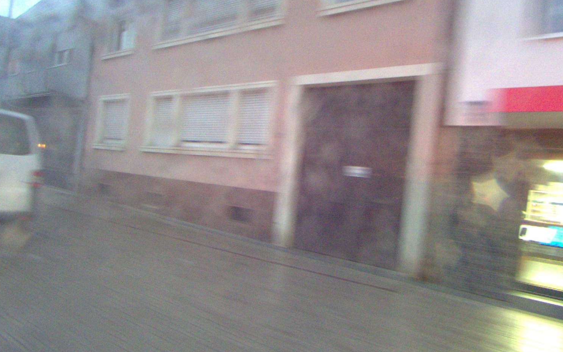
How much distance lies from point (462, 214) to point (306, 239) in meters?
3.14

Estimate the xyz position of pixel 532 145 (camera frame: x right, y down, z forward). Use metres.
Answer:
(3.75, -0.43, 5.73)

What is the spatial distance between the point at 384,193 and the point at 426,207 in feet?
2.98

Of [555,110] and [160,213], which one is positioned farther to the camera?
[160,213]

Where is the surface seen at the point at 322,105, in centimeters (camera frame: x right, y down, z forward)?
(89, -146, 813)

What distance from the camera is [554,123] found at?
5356 millimetres

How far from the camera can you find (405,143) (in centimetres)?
705

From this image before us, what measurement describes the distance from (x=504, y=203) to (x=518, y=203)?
10.5 inches

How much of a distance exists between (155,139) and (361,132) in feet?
21.6

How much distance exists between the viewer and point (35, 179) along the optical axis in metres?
5.69

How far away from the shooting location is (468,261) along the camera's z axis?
608 centimetres

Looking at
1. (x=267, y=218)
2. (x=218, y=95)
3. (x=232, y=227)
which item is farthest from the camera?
(x=218, y=95)

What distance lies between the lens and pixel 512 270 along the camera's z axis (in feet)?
18.8

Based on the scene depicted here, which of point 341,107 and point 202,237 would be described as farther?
point 202,237

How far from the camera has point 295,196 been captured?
27.2 ft

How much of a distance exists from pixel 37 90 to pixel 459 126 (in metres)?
16.5

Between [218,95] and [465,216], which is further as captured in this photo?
[218,95]

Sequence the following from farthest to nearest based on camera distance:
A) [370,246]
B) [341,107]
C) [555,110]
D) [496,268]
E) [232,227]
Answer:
1. [232,227]
2. [341,107]
3. [370,246]
4. [496,268]
5. [555,110]

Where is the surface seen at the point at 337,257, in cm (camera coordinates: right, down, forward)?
(113, 160, 763)

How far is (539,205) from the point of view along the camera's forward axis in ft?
19.8

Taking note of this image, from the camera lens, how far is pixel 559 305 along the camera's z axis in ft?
18.1

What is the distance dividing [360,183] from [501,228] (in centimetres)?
252

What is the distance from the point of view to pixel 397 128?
23.6ft
